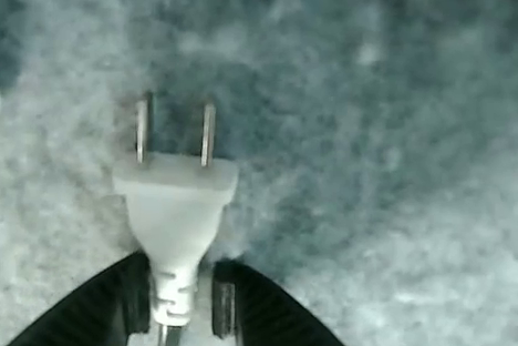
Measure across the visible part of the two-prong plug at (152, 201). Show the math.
Actual span ≈ 2.3 cm
Endpoints: (115, 188), (218, 225)
Span in pixels = √((218 − 115)² + (225 − 188)²) = 109 px
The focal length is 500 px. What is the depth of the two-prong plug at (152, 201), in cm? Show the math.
Distance = focal length × actual span ÷ span in pixels = 500 × 2.3 ÷ 109 = 10.6 cm
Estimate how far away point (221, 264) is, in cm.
11.1
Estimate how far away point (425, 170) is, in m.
0.097
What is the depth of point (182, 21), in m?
0.088
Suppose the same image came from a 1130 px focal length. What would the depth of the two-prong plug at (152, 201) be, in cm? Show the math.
Distance = focal length × actual span ÷ span in pixels = 1130 × 2.3 ÷ 109 = 23.8 cm
